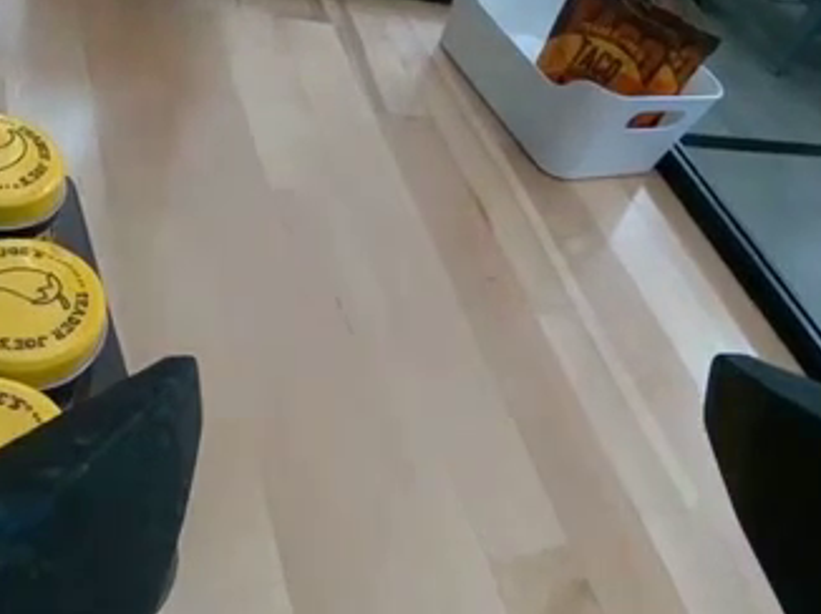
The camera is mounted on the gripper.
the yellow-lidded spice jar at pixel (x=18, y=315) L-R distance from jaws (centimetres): left: 11
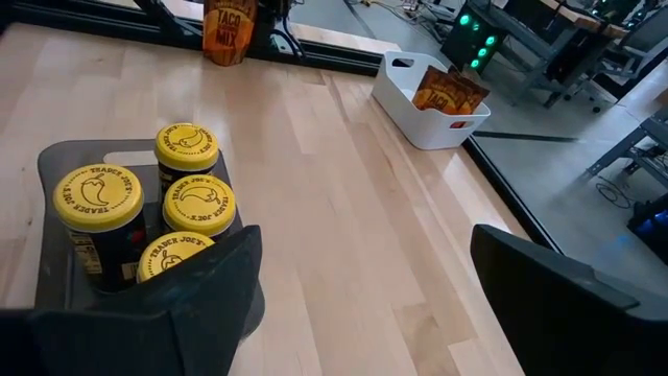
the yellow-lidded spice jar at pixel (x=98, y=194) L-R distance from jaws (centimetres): left: 17
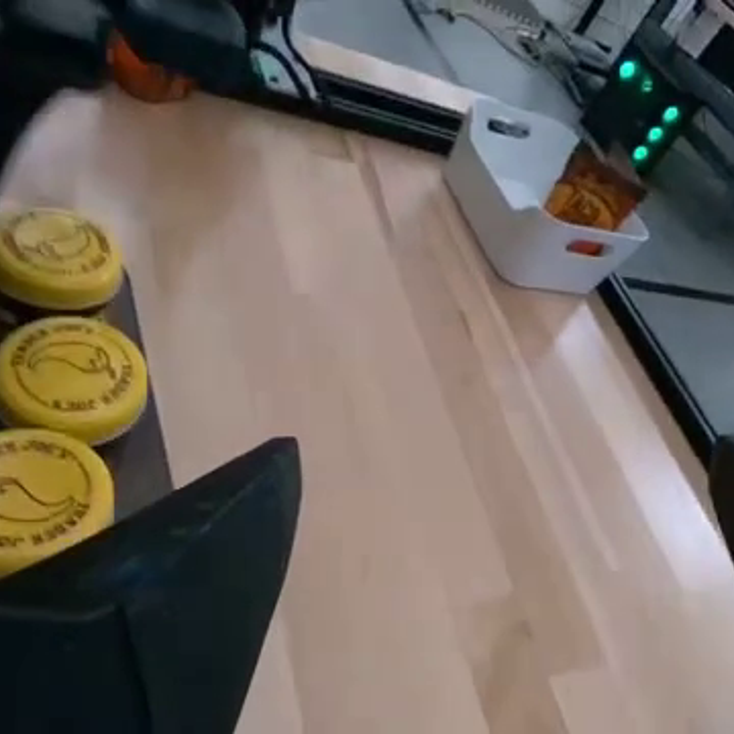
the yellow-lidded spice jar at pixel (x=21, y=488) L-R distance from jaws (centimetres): left: 14
